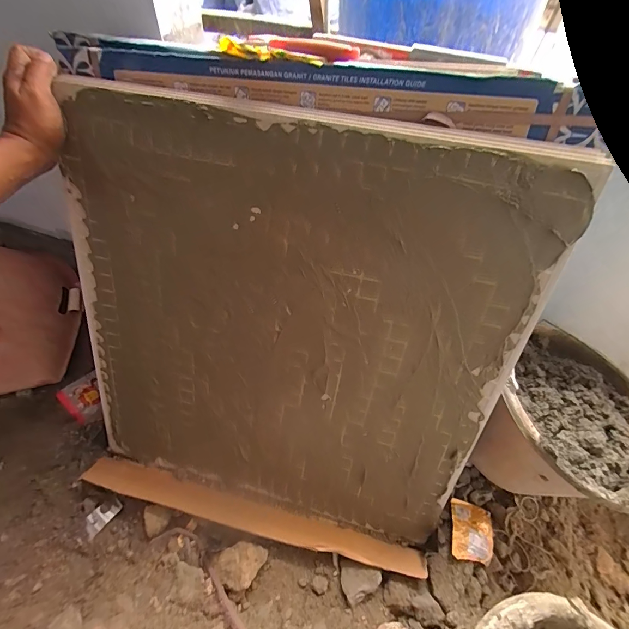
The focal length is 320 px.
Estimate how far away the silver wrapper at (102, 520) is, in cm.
56.8
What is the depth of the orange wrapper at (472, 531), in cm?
54.6
